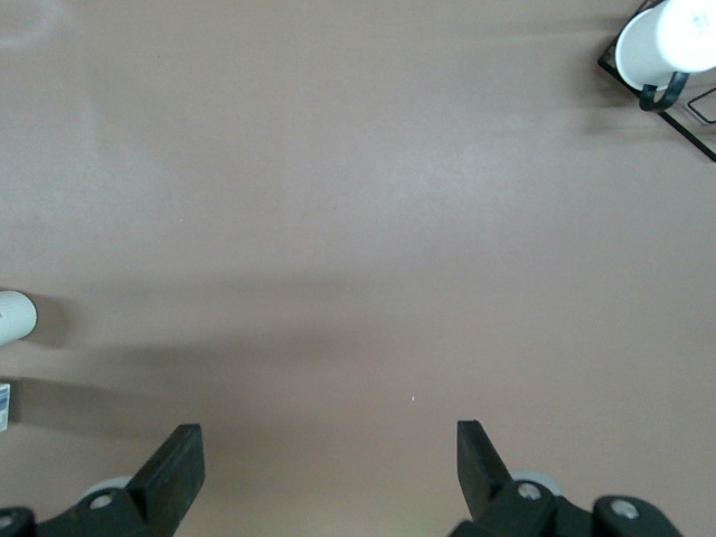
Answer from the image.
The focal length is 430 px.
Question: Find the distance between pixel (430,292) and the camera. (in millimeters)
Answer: 632 millimeters

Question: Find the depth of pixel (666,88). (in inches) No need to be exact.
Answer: 20 inches

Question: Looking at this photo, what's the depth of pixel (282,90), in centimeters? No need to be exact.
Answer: 60 centimeters

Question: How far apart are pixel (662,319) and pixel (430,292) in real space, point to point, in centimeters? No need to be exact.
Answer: 34 centimeters

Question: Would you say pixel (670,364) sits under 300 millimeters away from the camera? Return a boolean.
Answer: false

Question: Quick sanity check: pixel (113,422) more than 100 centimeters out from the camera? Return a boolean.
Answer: false

